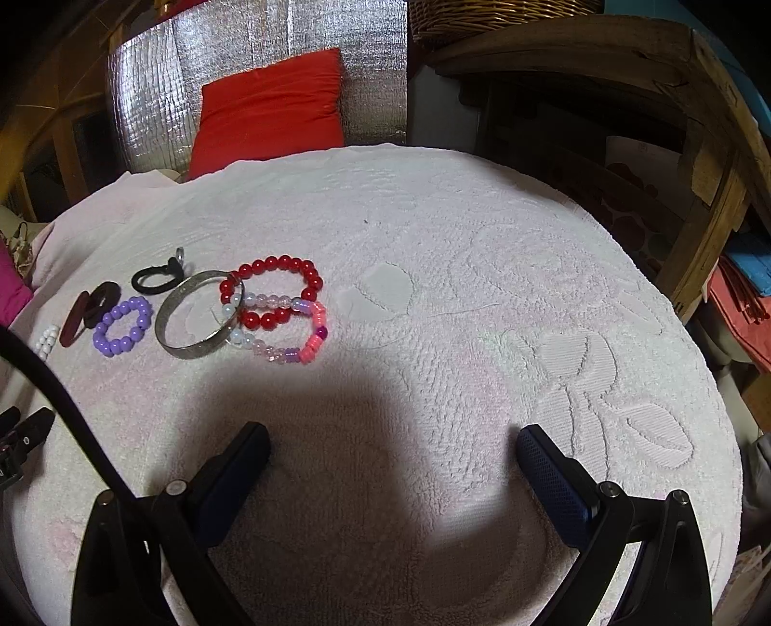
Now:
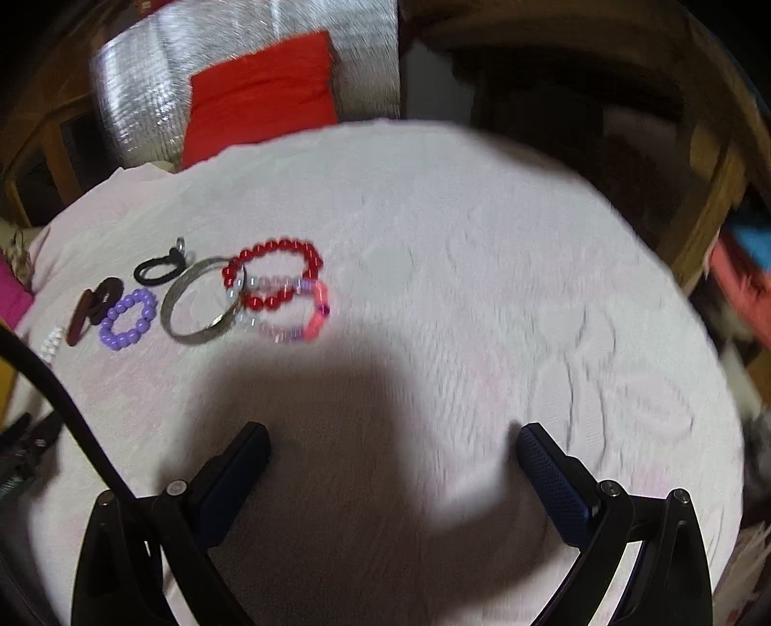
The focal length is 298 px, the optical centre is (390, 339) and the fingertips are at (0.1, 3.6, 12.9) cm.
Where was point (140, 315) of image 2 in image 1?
[135, 323]
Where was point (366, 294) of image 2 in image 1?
[365, 317]
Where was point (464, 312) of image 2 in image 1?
[464, 339]
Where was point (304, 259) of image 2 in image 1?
[304, 279]
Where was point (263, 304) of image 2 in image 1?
[259, 321]
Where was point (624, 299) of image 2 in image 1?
[626, 328]
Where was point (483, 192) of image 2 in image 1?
[486, 219]
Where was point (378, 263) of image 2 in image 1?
[378, 286]
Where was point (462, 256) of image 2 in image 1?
[464, 282]
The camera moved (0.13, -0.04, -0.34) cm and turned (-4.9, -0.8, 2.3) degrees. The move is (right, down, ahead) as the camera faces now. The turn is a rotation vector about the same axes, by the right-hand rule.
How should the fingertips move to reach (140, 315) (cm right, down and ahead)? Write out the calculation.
Match in image 1: (135, 323)
Lens distortion: too large to triangulate
Estimated depth ≈ 15.3 cm
Right of the camera ≈ -17.5 cm
Down from the camera ≈ -1.7 cm
From the fingertips = (right, down, depth) − fingertips = (-17.5, -1.7, 15.3) − (0.1, 3.6, 12.9) = (-17.6, -5.3, 2.4) cm
Between the fingers? no
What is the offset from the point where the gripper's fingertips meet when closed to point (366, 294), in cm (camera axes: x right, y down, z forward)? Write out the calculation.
Match in image 1: (365, 317)
Lens distortion: small
Corrected for the turn = (365, 317) rotated by (4.9, 0.8, -2.3) degrees = (368, 292)
Disparity in x = 368 − 366 = 2 px, too small to triangulate
Estimated depth ≈ 15.2 cm
Right of the camera = (x − centre x) × depth ÷ focal length = (366 − 390) × 15.2 ÷ 298 = -1.2 cm
Down from the camera = (y − centre y) × depth ÷ focal length = (294 − 339) × 15.2 ÷ 298 = -2.3 cm
From the fingertips = (right, down, depth) − fingertips = (-1.2, -2.3, 15.2) − (0.1, 3.6, 12.9) = (-1.3, -5.9, 2.3) cm
Between the fingers? no
